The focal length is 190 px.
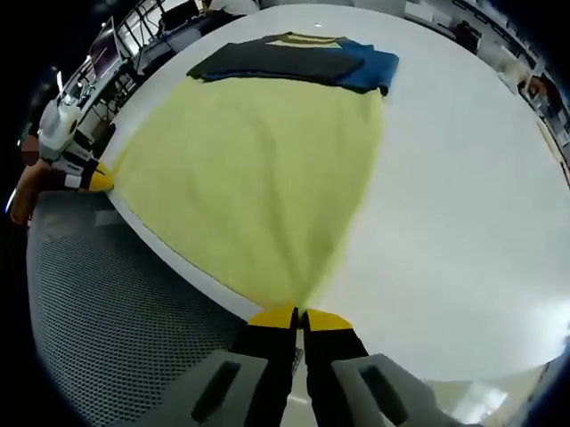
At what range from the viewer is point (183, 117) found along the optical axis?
180 millimetres

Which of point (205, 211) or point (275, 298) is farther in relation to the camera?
point (205, 211)

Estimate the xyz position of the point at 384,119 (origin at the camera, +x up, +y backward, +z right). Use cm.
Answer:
(10.4, -15.4, 9.0)

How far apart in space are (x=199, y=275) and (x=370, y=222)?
141 mm

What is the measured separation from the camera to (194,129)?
170mm

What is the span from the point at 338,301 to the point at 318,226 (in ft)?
0.177

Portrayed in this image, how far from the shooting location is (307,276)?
0.399 ft

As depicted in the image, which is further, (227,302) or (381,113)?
(381,113)

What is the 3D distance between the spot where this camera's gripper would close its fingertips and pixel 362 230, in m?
0.061

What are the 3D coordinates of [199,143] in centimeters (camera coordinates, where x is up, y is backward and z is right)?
(8.1, -16.2, -9.8)

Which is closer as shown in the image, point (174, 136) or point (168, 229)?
point (168, 229)

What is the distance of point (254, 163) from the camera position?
0.146 meters

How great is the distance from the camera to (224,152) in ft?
0.505

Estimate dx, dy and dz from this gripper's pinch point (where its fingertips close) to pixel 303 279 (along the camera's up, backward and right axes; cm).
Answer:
(1.7, 0.6, -0.6)

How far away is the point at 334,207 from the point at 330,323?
7.7 cm

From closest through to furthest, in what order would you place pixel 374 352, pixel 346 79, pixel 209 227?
pixel 374 352
pixel 209 227
pixel 346 79

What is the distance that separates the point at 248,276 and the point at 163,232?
0.099 metres

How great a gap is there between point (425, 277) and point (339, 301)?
69 mm

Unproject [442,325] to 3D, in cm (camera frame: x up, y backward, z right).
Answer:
(-8.3, -10.0, 11.8)

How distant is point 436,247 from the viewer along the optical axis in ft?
0.385

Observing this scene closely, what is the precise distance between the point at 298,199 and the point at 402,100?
0.593ft

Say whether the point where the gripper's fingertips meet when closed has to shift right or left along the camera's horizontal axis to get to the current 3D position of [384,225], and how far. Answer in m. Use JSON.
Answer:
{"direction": "right", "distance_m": 0.054}

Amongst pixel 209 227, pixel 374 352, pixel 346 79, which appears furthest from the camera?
pixel 346 79

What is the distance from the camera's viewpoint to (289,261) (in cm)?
12.5

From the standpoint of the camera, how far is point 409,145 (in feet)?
0.470

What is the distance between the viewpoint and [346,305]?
0.385 ft

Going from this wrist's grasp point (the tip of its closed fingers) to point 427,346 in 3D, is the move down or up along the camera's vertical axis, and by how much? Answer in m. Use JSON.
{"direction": "down", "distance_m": 0.044}
